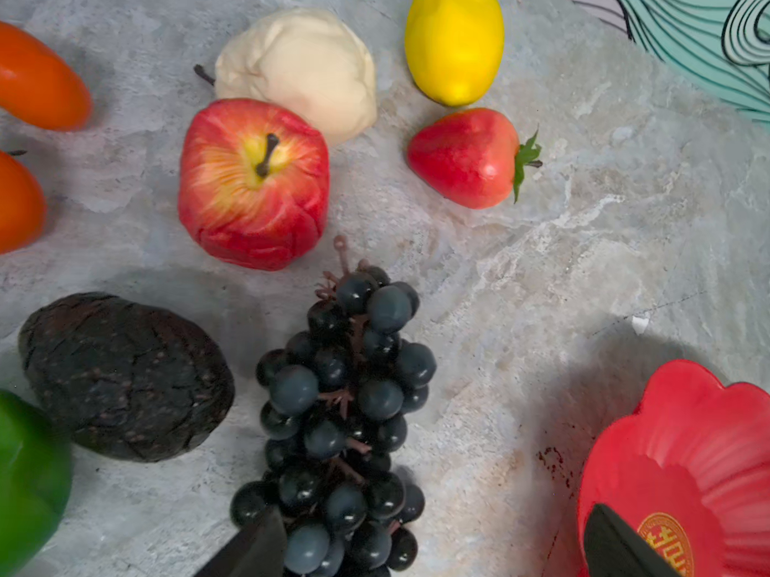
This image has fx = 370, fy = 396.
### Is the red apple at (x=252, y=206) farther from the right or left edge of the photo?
Right.

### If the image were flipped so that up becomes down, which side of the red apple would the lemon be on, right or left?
Right.

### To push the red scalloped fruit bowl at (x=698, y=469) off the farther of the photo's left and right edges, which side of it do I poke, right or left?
Right.

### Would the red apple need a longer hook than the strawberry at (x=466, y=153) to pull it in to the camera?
No.

